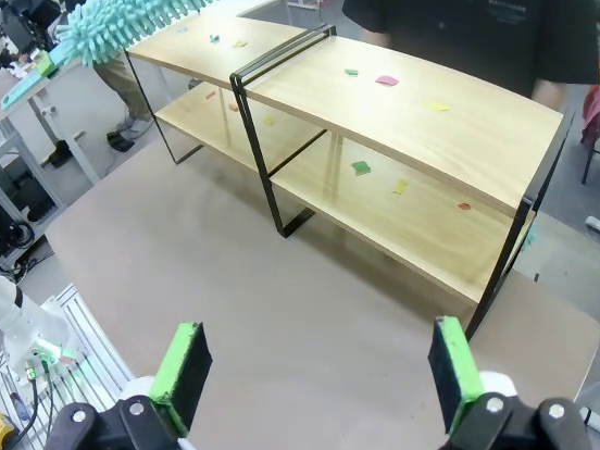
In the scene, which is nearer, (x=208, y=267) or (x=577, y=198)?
(x=208, y=267)

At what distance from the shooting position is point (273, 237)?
2.584 ft

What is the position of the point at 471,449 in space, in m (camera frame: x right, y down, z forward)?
(0.039, 0.051, 0.074)

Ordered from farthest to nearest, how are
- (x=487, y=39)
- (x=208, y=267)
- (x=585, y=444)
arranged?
(x=208, y=267), (x=487, y=39), (x=585, y=444)

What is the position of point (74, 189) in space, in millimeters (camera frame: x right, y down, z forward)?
(-1506, -243, 2327)

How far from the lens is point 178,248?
80.8cm

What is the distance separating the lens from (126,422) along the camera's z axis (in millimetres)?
86

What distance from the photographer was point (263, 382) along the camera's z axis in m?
0.601

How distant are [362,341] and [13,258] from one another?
2.278 m

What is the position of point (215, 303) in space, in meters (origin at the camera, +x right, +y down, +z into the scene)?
(-0.157, 0.146, 0.709)

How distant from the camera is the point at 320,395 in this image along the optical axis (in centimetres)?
57.3

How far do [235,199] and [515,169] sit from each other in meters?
0.632

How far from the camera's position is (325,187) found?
0.631 metres

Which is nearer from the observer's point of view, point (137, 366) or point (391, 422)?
point (391, 422)

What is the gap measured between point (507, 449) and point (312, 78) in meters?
0.503

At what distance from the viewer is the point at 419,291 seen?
25.91 inches

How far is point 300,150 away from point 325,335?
326mm

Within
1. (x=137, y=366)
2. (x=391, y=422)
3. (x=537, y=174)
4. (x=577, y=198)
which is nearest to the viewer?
(x=537, y=174)

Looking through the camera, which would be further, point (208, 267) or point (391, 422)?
point (208, 267)

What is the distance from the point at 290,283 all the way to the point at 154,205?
16.21 inches

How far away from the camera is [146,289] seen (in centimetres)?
75.2

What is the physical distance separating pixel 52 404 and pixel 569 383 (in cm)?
106.9

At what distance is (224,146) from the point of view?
0.742 m
